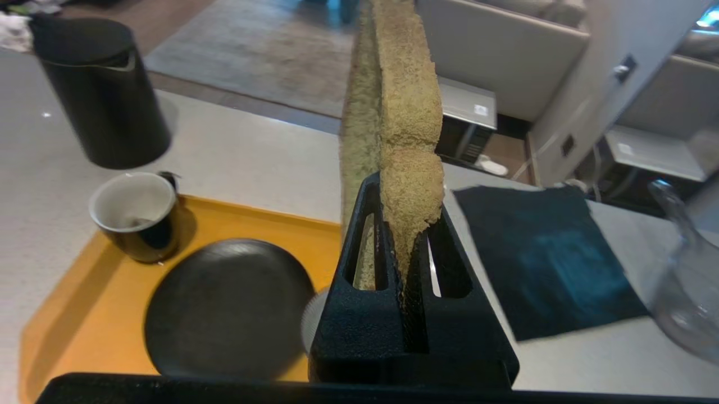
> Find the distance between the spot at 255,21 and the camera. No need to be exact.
About 259 centimetres from the camera.
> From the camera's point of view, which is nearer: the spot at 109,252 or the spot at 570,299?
The spot at 109,252, I think.
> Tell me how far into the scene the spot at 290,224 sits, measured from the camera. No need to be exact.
Its depth is about 56 centimetres.
